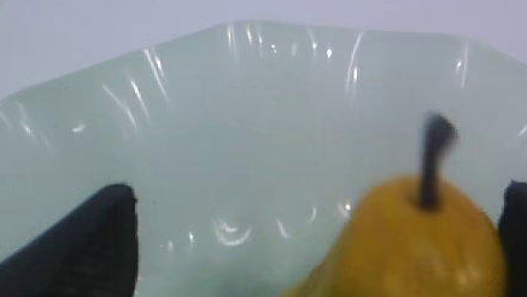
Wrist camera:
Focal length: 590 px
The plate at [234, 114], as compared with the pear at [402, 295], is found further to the left in the image.
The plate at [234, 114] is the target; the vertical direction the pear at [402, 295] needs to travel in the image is up.
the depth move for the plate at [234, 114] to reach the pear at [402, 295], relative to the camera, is closer
